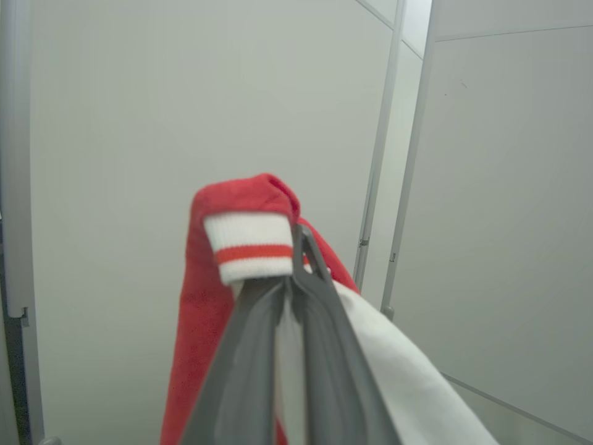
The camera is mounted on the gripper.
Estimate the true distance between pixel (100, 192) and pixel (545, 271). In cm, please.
The real-world distance between pixel (100, 192) and pixel (545, 271) is approximately 93.2 centimeters.

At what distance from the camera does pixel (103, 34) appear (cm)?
Pixel (103, 34) appears at a camera distance of 45.3 centimeters.

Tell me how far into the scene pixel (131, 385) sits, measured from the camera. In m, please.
The camera is separated from pixel (131, 385) by 0.615 meters.

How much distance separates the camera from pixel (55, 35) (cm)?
The distance between the lens and pixel (55, 35) is 41.4 centimeters.

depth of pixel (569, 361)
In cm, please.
The camera is separated from pixel (569, 361) by 67.0 centimeters.

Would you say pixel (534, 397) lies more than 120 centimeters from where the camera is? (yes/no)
no

